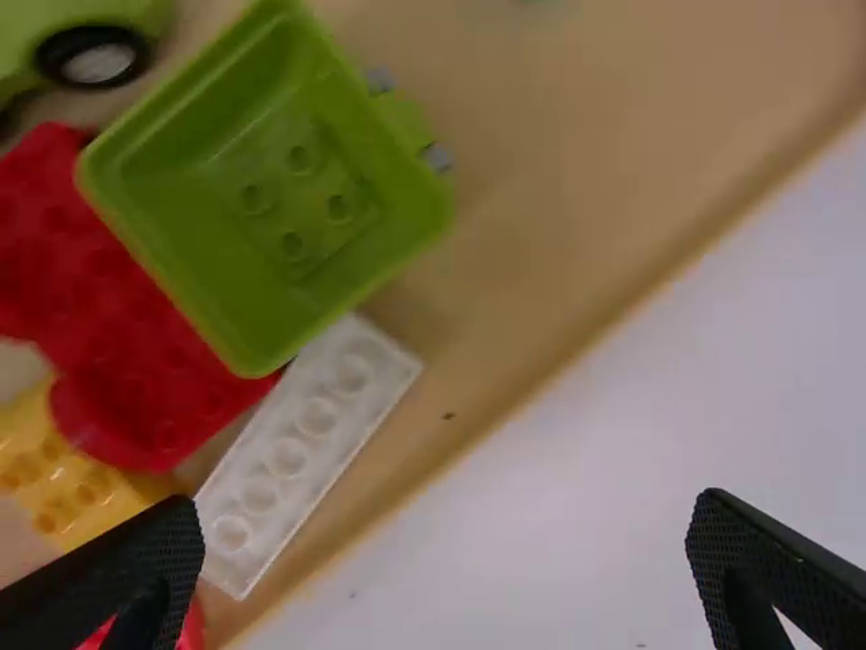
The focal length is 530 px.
What distance is the long white block @ (305, 439) from the camera at? (Unit: centimetres)
Answer:
about 16.2 centimeters
What distance is the red block @ (150, 352) from the camera at? (Unit: centimetres)
Answer:
about 14.6 centimeters
What distance is the yellow block @ (54, 480) from the camera at? (Unit: centimetres)
Answer:
about 15.6 centimeters
What distance is the open green block @ (272, 203) from the camera at? (Unit: centimetres)
Answer:
about 14.2 centimeters
